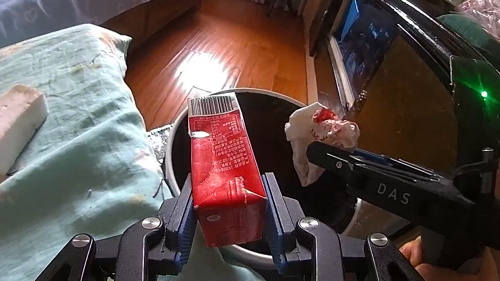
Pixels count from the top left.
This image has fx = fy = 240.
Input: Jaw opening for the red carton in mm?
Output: Looks like 29 mm.
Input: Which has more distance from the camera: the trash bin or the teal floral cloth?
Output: The trash bin, it's more distant.
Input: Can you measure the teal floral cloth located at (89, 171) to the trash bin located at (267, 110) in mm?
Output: Roughly 219 mm.
